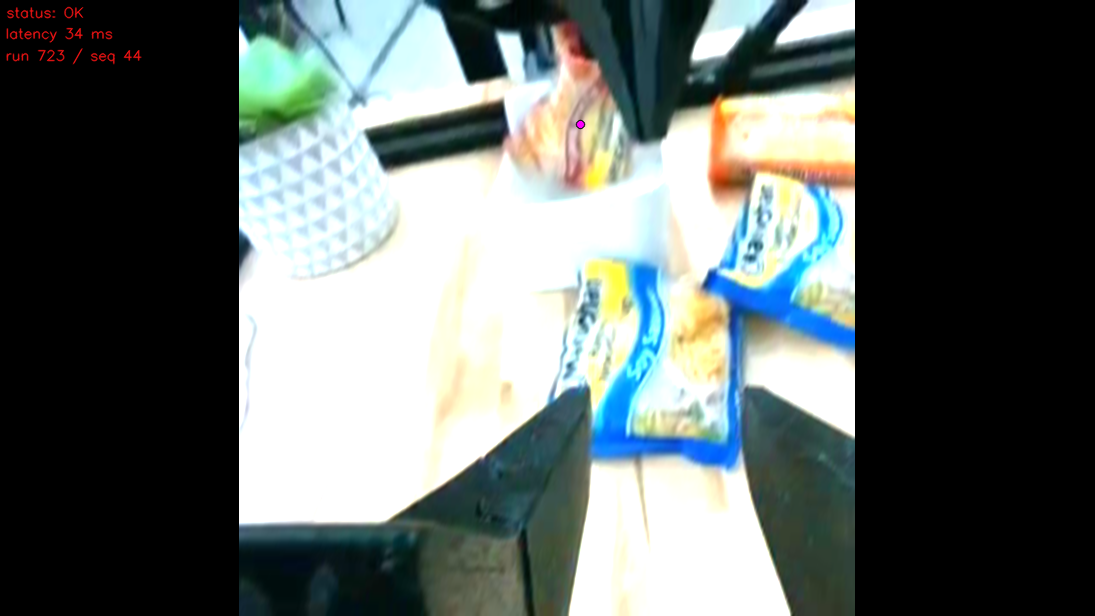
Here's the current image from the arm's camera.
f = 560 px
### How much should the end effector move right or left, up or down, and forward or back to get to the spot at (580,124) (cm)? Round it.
Measured from the fingertips in the gripper frame, the spot at (580,124) lies 4 centimeters left, 5 centimeters up and 37 centimeters forward.

